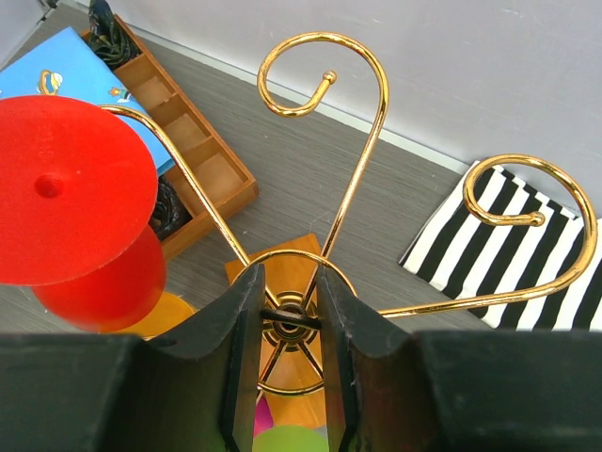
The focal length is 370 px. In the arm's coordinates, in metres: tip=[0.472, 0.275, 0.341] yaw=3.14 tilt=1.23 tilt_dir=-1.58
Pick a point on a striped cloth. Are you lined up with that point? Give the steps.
Striped cloth: at (467, 258)
Going straight down, the gripper lands at: (289, 335)
Gap right in the picture: about 0.228 m
Gap up in the picture: about 0.094 m
Picture right, in the arm's axes = (cos(yaw), sin(yaw)) = (cos(3.14), sin(3.14)) = (-1.000, 0.002)
Picture up, in the arm's axes = (-sin(yaw), cos(yaw)) = (-0.002, -1.000)
Move = gap right * picture right + gap up * picture up = 0.228 * (-1.000, 0.002) + 0.094 * (-0.002, -1.000) = (-0.228, -0.094) m
Target = tip + move = (0.472, 0.275) + (-0.228, -0.094) = (0.244, 0.181) m
Distance to move = sqrt((-0.228)^2 + (-0.094)^2) = 0.247 m
Lined up (within 0.02 m)? 0.247 >= 0.02, so no
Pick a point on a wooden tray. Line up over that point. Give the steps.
Wooden tray: at (222, 174)
Going straight down, the gripper lands at: (289, 335)
Gap right in the picture: about -0.092 m
Gap up in the picture: about 0.212 m
Picture right, in the arm's axes = (cos(yaw), sin(yaw)) = (cos(3.14), sin(3.14)) = (-1.000, 0.002)
Picture up, in the arm's axes = (-sin(yaw), cos(yaw)) = (-0.002, -1.000)
Move = gap right * picture right + gap up * picture up = -0.092 * (-1.000, 0.002) + 0.212 * (-0.002, -1.000) = (0.092, -0.212) m
Target = tip + move = (0.472, 0.275) + (0.092, -0.212) = (0.564, 0.063) m
Distance to move = sqrt(0.092^2 + (-0.212)^2) = 0.231 m
Lined up before the move (within 0.02 m)? 0.231 >= 0.02, so no
